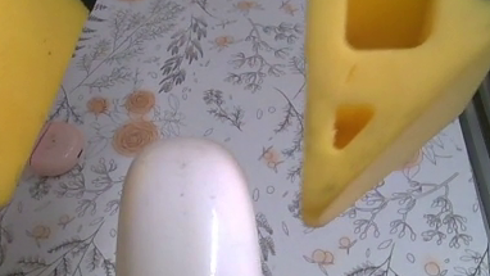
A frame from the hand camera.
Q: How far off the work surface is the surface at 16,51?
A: 25.3 centimeters
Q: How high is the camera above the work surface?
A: 31.4 centimeters
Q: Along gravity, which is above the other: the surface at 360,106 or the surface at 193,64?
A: The surface at 360,106
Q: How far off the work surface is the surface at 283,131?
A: 0.0 centimeters
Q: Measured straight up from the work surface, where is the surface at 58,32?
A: 24.4 centimeters
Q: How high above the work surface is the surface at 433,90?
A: 26.7 centimeters
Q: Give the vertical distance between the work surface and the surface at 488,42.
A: 27.2 centimeters
